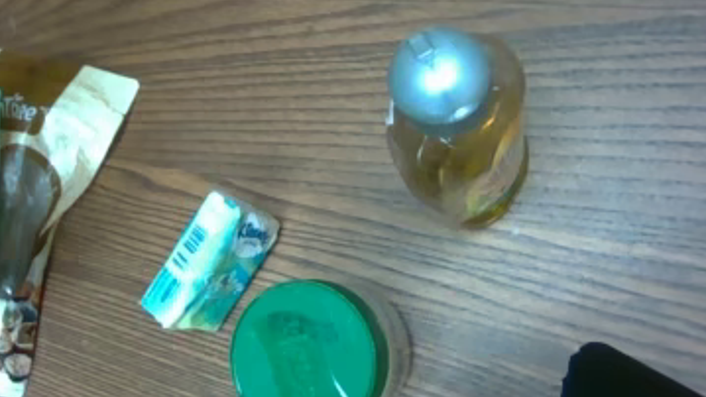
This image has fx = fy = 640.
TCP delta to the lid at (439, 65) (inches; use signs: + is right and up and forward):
2.1, 0.5, 4.4
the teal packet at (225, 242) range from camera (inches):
12.9
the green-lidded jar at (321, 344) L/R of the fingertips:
right
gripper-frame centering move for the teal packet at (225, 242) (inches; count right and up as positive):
-0.8, -4.5
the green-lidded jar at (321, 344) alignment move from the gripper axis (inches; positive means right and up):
0.9, -4.6
